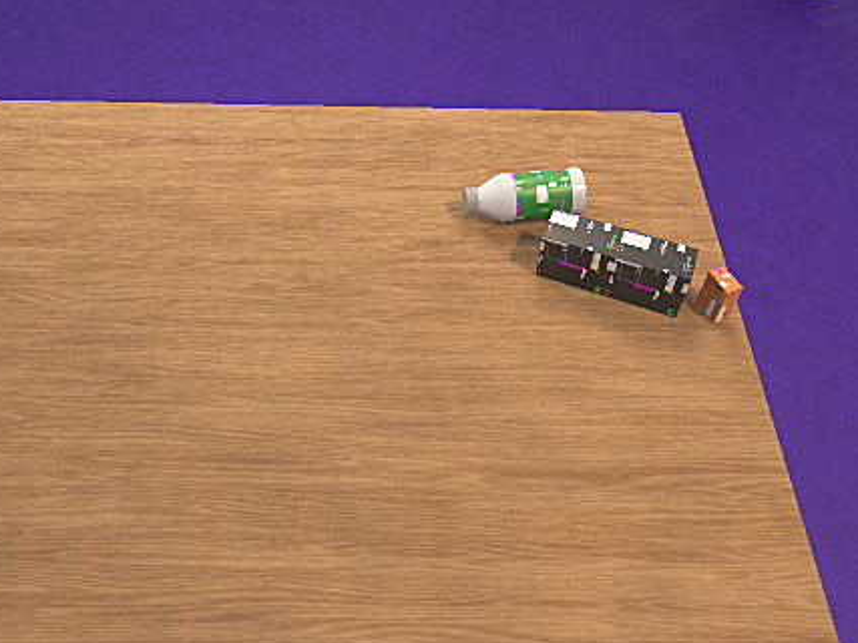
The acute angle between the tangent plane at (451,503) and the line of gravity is 90°.
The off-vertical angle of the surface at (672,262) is 89°.
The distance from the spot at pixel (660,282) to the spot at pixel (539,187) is 17.1 centimetres.
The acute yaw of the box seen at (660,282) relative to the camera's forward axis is 68°.
